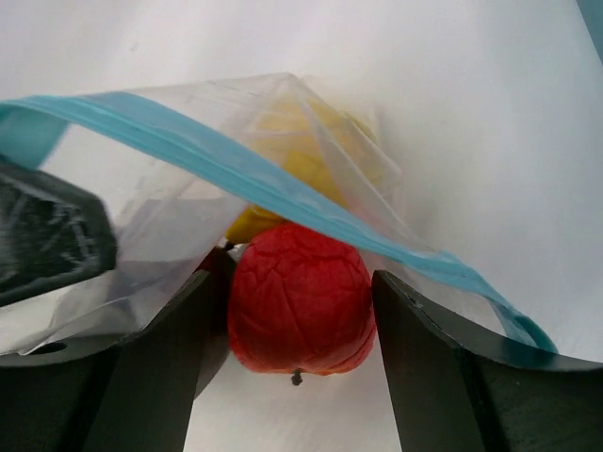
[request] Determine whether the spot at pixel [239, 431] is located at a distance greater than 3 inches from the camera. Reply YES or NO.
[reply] YES
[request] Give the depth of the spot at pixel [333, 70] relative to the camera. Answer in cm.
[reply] roughly 21.4 centimeters
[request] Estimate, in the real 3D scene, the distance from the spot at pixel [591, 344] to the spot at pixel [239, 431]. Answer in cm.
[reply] roughly 17.0 centimeters
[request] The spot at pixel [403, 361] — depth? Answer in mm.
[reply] roughly 108 millimeters
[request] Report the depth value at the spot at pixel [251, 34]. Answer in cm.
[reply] roughly 23.4 centimeters
